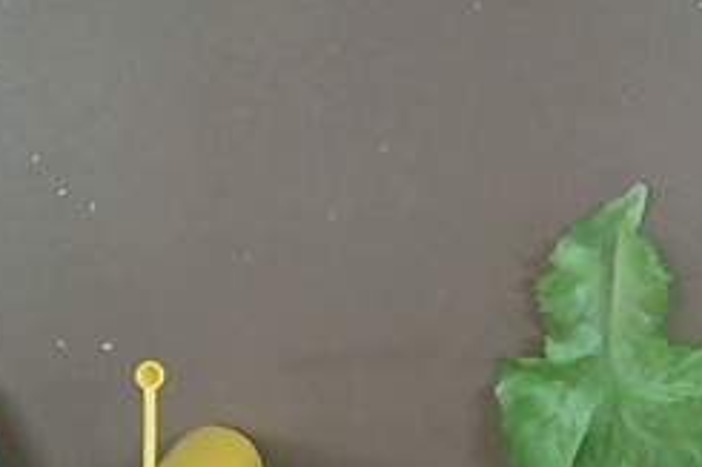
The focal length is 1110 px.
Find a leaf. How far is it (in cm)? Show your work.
Position in the image: (631, 431)
Endpoints: (504, 433), (684, 344)
Span in the image = sqrt((684 - 504)^2 + (433 - 344)^2) = 201 px
Actual span ≈ 9.3 cm
Distance = focal length * actual span / span in the image = 1110 * 9.3 / 201 = 51.4 cm
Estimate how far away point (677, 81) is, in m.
0.514
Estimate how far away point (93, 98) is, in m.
0.523
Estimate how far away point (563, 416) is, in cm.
51.8
